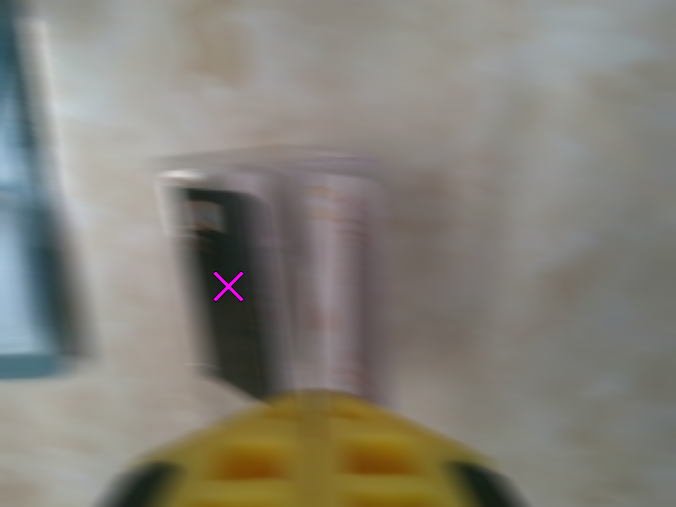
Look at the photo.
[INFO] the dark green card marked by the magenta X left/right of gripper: Left.
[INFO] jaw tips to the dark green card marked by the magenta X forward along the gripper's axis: 7.3 cm.
